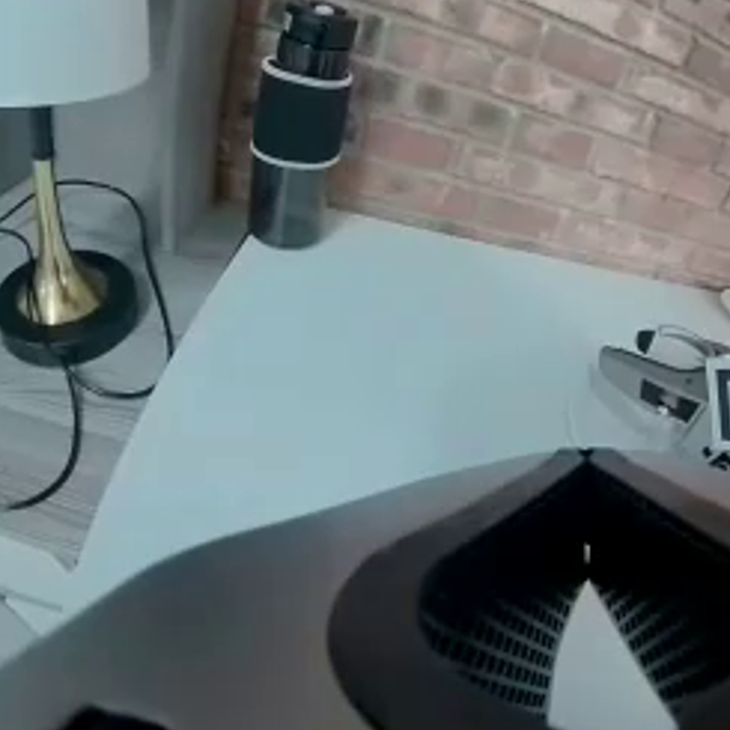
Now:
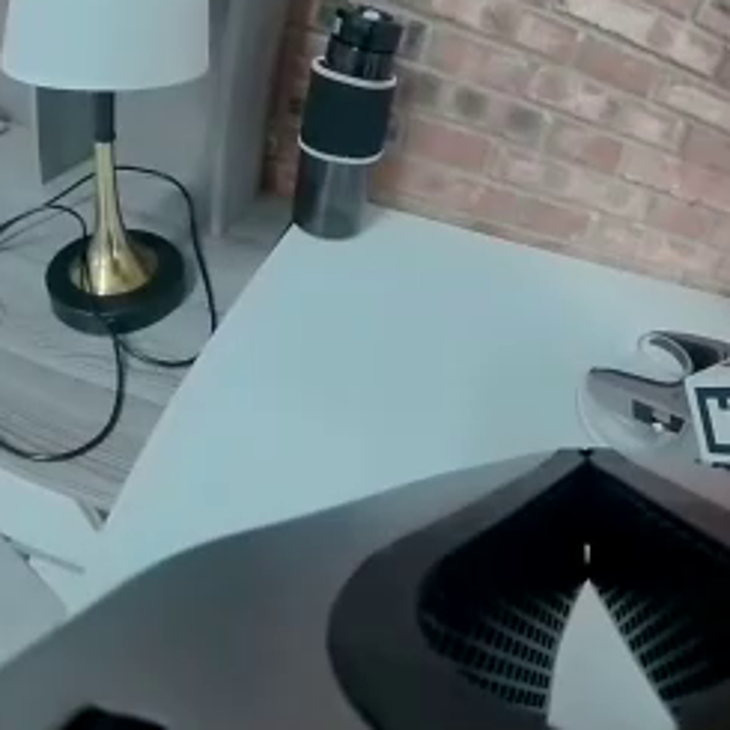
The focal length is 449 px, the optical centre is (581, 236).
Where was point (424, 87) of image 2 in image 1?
[383, 85]
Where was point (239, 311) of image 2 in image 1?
[197, 333]
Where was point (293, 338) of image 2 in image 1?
[255, 358]
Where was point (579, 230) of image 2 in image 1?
[549, 228]
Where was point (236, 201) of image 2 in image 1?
[188, 212]
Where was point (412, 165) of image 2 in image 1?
[373, 167]
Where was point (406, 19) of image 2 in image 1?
[362, 13]
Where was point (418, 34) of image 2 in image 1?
[375, 28]
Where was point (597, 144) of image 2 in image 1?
[565, 139]
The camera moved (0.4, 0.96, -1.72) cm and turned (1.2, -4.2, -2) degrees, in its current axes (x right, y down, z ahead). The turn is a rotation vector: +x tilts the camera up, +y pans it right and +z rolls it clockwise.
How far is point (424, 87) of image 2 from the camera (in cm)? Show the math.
Same point in image 1: (383, 85)
Lens distortion: too large to triangulate
Estimated depth ≈ 53.3 cm
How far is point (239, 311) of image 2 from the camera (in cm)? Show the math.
Same point in image 1: (197, 333)
Lens distortion: too large to triangulate
Estimated depth ≈ 34.1 cm
